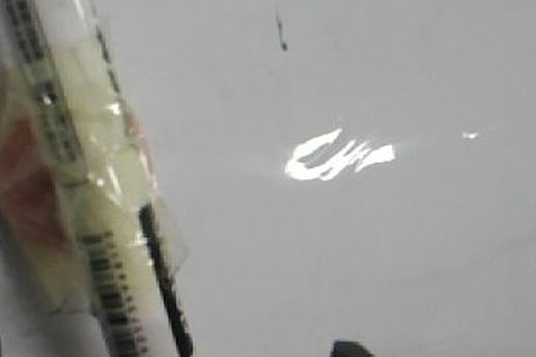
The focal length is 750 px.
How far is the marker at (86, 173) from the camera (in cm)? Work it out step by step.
True span ~ 1.6 cm
Edges: (52, 185), (142, 155)
Apparent span = sqrt((142 - 52)**2 + (185 - 155)**2) = 95 px
Depth = focal length * true span / apparent span = 750 * 1.6 / 95 = 12.6 cm
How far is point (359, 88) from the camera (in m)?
0.173
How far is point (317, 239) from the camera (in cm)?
17.1
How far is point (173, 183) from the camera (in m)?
0.154
